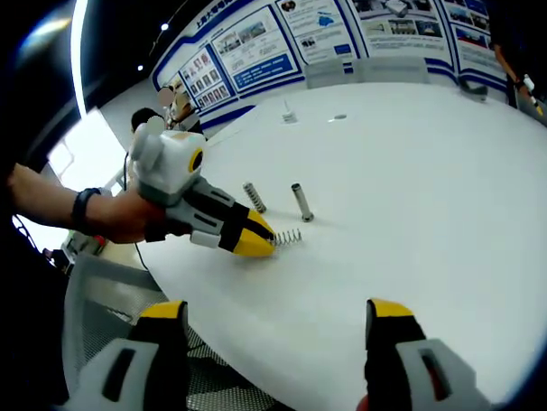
Tell me the distance from the camera to the pin near 301,202.

24 centimetres.

Tell me the distance from the camera to the spring near 289,235.

25 centimetres.

Tell me the distance from the camera to the surface at 257,101.

259 centimetres.

